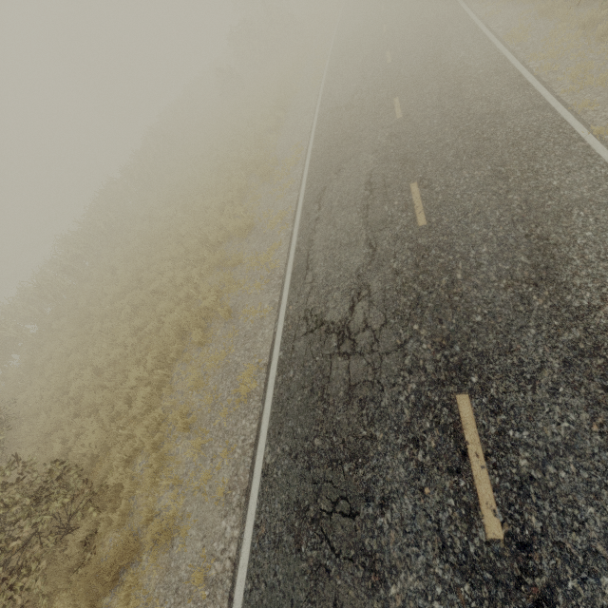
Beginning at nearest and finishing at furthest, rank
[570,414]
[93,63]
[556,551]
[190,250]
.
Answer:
[556,551] < [570,414] < [190,250] < [93,63]

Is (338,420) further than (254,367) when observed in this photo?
No

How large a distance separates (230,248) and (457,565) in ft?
33.6

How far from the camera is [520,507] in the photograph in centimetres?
369

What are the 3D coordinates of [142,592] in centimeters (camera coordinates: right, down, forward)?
(-288, 512, 540)

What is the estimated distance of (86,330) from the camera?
487 inches

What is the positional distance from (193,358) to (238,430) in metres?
2.81

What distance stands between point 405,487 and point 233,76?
30.1 metres

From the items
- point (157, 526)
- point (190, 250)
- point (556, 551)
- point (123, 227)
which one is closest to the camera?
point (556, 551)

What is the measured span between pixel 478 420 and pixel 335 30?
29.3 meters

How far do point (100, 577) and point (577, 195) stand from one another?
11549 millimetres

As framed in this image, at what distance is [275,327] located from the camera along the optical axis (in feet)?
25.1

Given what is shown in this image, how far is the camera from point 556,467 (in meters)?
3.76

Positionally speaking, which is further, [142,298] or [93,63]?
[93,63]

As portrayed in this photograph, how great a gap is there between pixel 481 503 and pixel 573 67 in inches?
450

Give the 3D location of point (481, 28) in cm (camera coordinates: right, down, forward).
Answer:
(708, -1099, 1215)

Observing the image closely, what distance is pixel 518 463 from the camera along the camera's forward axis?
3941 millimetres

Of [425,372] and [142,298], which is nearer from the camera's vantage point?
[425,372]

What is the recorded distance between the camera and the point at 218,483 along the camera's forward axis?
19.5ft

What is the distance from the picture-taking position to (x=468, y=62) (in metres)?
10.9

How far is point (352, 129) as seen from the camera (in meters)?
11.8

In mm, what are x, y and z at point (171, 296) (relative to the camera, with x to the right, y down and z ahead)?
(-4884, -263, 11203)
